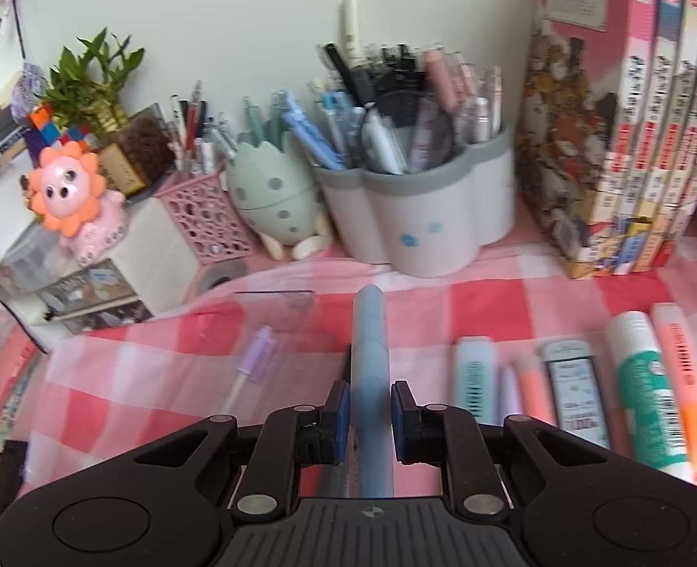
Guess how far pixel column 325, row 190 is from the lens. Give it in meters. 0.28 m
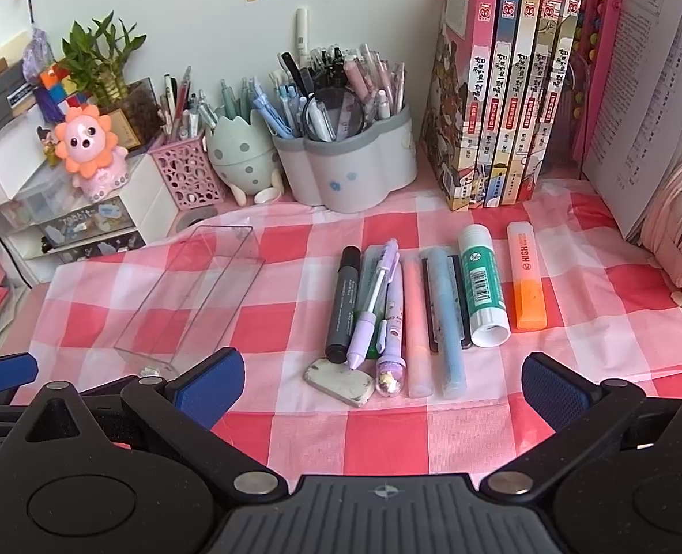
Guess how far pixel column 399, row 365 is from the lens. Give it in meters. 0.30 m
